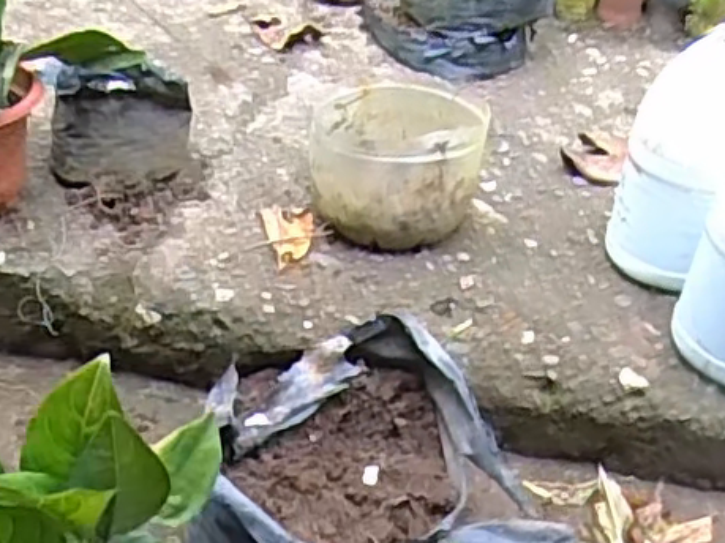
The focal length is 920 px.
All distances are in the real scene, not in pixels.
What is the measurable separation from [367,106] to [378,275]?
22.1cm

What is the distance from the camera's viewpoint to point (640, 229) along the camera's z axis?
1.036m

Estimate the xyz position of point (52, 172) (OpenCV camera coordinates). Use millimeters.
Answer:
(-374, -119, 1126)

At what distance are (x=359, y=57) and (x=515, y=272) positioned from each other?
0.550m

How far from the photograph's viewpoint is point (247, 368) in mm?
882

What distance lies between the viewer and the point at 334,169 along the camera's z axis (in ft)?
3.360

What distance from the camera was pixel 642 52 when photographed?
5.258 ft

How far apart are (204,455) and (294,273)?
505 millimetres

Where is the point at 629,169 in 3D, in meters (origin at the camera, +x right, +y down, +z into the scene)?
(0.300, -0.114, 1.028)

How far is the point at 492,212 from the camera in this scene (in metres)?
1.173

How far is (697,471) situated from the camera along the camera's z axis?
0.976 metres

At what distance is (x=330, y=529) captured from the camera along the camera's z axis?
79.7 cm

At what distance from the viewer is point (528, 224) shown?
1.169 meters

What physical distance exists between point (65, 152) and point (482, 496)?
0.613 m

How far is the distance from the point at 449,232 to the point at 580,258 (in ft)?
0.543

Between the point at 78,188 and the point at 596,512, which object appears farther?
the point at 78,188

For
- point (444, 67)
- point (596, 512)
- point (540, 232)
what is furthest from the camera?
point (444, 67)

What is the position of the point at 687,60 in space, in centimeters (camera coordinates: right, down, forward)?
(33.9, -21.9, 95.1)

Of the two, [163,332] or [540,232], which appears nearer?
[163,332]

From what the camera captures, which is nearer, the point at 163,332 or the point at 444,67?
the point at 163,332

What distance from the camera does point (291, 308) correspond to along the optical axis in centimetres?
98.5

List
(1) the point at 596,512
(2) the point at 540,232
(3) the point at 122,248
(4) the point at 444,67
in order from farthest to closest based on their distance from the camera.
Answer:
(4) the point at 444,67
(2) the point at 540,232
(3) the point at 122,248
(1) the point at 596,512

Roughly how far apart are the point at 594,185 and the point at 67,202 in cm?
67.7
